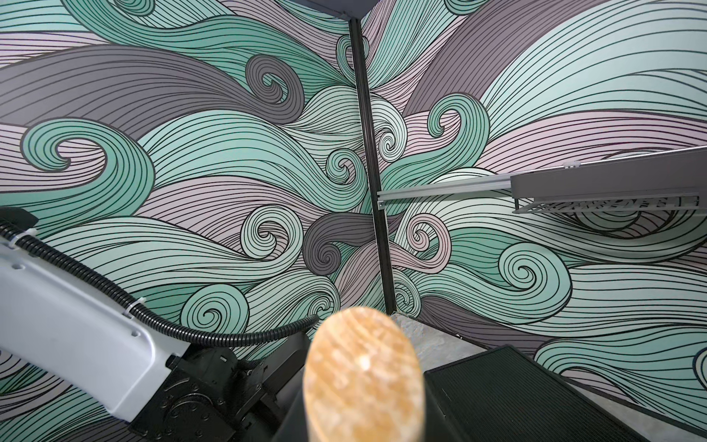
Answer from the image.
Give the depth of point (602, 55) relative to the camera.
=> 42.3 cm from the camera.
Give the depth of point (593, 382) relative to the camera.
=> 51.0 cm from the camera.
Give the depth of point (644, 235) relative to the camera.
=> 42.3 cm from the camera.
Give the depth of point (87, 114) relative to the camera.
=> 47.2 cm from the camera.
